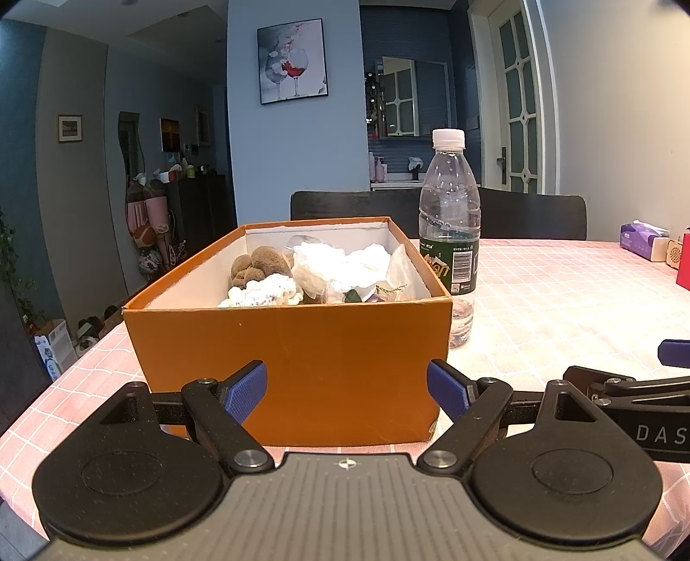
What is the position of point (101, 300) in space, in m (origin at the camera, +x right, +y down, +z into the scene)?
(-1.867, 0.100, 1.924)

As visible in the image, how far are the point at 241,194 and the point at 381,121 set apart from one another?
1213 millimetres

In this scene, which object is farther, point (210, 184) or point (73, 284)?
point (210, 184)

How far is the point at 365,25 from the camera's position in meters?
1.992

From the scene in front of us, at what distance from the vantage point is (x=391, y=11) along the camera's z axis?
1941 mm

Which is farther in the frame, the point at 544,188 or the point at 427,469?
the point at 544,188

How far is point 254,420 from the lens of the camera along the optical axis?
0.207m

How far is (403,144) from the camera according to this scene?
2.407 metres

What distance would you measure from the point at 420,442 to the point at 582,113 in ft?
4.451

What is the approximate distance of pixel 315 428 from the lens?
8.27 inches

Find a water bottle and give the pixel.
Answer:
(450,233)

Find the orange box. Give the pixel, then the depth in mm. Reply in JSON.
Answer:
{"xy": [293, 354], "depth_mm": 185}

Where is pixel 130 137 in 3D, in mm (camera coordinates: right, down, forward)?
(-1949, -1350, 2174)

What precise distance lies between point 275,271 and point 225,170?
386.0cm

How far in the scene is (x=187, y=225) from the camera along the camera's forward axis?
279.1 cm

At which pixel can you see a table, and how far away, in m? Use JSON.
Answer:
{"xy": [561, 311], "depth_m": 0.393}

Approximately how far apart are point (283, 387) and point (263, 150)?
6.707ft

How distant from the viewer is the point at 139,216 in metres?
2.415

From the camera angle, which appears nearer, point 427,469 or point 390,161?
point 427,469

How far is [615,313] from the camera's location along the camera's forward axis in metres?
0.366
